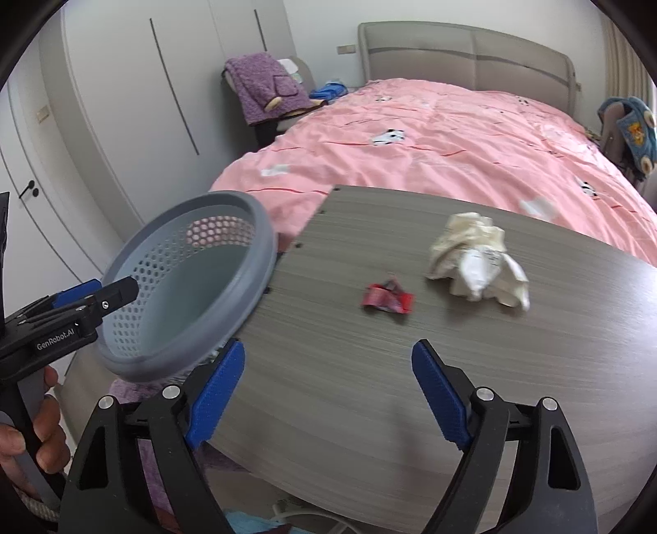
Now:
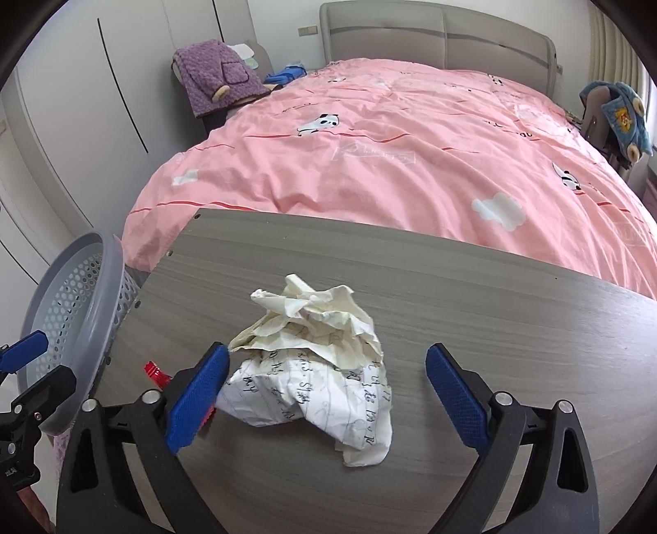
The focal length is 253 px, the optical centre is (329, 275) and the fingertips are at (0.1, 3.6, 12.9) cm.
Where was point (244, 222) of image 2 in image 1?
[382, 193]
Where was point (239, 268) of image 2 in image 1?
[388, 219]
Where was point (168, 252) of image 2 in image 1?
[319, 212]
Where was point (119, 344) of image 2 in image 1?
[282, 276]
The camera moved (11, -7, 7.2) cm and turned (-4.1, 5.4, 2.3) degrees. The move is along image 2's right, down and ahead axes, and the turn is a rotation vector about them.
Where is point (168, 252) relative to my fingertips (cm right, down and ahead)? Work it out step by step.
Match in image 1: (319, 212)
Lens distortion: too large to triangulate
Depth ~ 20.3 cm
Right of the camera ~ -15.2 cm
Down from the camera ~ -2.1 cm
Offset = (right, down, depth) - fingertips = (-15.2, -2.1, 20.3) - (0.1, 3.6, 12.9) = (-15.3, -5.7, 7.4) cm
If I closed now, would that point be between the fingertips? no
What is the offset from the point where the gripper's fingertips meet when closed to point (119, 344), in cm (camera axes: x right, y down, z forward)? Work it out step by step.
Match in image 1: (282, 276)
Lens distortion: too large to triangulate
Depth ~ 15.0 cm
Right of the camera ~ -17.5 cm
Down from the camera ~ 5.7 cm
Offset = (right, down, depth) - fingertips = (-17.5, 5.7, 15.0) - (0.1, 3.6, 12.9) = (-17.6, 2.1, 2.1) cm
If I closed now, would that point be between the fingertips? no
